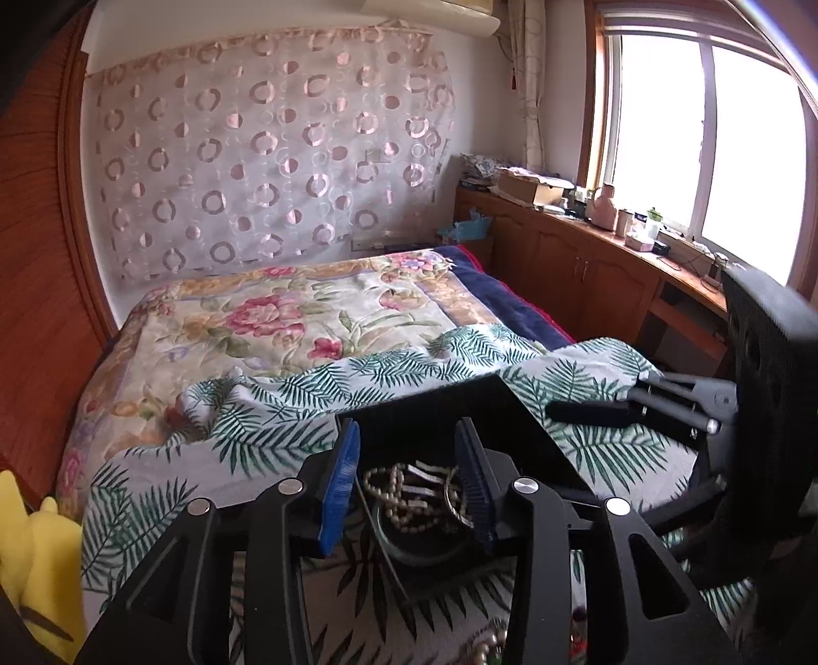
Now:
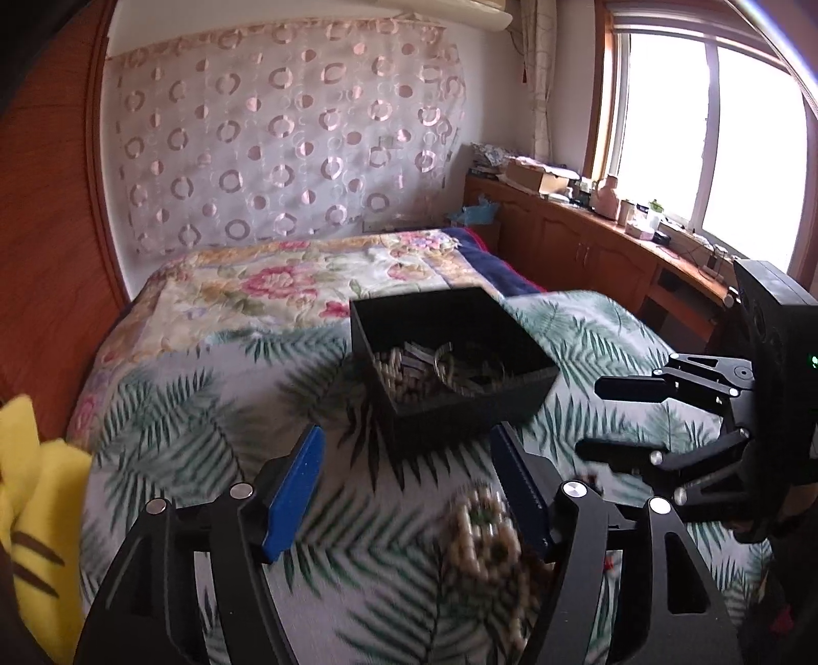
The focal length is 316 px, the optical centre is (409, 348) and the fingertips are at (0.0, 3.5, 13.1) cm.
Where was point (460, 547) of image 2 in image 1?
out of view
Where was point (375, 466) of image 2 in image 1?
[383, 614]
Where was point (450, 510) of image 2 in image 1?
[466, 653]
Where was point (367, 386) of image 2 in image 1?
[365, 518]
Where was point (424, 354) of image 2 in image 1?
[432, 476]
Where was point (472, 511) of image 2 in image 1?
[490, 654]
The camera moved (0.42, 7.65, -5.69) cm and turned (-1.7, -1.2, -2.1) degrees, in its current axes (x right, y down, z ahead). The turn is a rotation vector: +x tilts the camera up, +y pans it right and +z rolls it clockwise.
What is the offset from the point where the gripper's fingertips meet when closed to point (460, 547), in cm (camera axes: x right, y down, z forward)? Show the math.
Match in image 1: out of view, so can't triangulate
Depth by eye ≈ 15.1 cm
Right of the camera ≈ 2.9 cm
Down from the camera ≈ 11.3 cm
From the fingertips = (right, down, depth) - fingertips = (2.9, 11.3, 15.1) - (0.0, 3.5, 13.1) = (2.9, 7.8, 2.0) cm
Is that point where the fingertips would close? no
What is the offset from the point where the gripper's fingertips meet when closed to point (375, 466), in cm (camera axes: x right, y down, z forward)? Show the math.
Match in image 1: (383, 614)
Lens distortion: too large to triangulate
Depth by eye ≈ 20.2 cm
Right of the camera ≈ -2.3 cm
Down from the camera ≈ 8.0 cm
From the fingertips = (right, down, depth) - fingertips = (-2.3, 8.0, 20.2) - (0.0, 3.5, 13.1) = (-2.3, 4.5, 7.1) cm
Is that point where the fingertips would close? no
